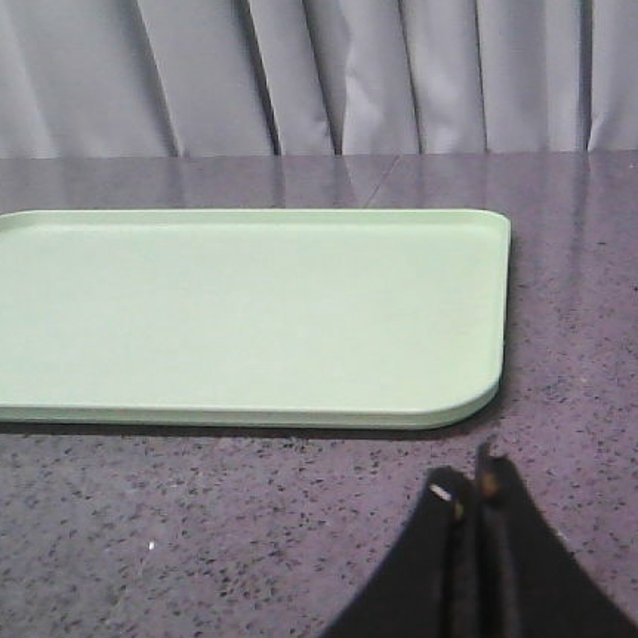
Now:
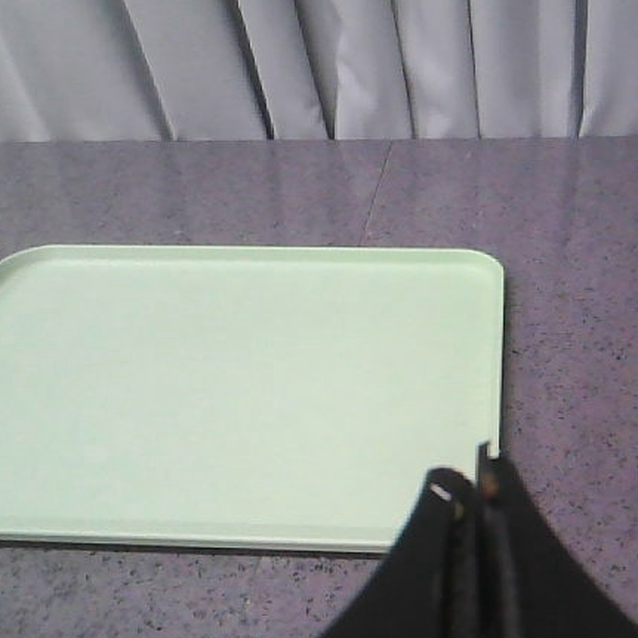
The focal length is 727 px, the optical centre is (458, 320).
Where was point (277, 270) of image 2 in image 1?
[271, 230]
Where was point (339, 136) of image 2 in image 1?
[346, 152]
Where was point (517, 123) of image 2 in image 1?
[524, 136]
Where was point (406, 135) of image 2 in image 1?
[413, 150]
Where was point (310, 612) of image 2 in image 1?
[273, 482]
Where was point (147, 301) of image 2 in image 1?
[129, 251]
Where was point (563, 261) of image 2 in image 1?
[574, 225]
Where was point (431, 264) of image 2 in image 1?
[434, 226]
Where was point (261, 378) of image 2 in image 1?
[242, 301]
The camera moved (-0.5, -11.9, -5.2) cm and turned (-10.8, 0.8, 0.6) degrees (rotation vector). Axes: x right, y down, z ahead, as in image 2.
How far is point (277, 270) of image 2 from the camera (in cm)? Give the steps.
In image 1: (271, 230)
Lens distortion: small
Corrected for the turn = (271, 230) rotated by (10.8, -0.8, -0.6) degrees = (250, 87)
Shift in y = 87 − 270 = -183 px
Pixels from centre = 87 − 320 = -233 px
Depth = (focal length × move down − pixels from centre × move ahead) ÷ shift = (727 × (-11.9) − (-233) × (-5.2)) ÷ (-183) = (-8651.3 − 1211.6) ÷ (-183) = -9862.9 ÷ (-183) = 53.9 cm
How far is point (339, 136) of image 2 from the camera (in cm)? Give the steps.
In image 1: (346, 152)
Lens distortion: small
Corrected for the turn = (346, 152) rotated by (10.8, -0.8, -0.6) degrees = (325, 0)
Shift in y = 0 − 136 = -136 px
Pixels from centre = 0 − 320 = -320 px
Depth = (focal length × move down − pixels from centre × move ahead) ÷ shift = (727 × (-11.9) − (-320) × (-5.2)) ÷ (-136) = (-8651.3 − 1664) ÷ (-136) = -10315.3 ÷ (-136) = 75.8 cm
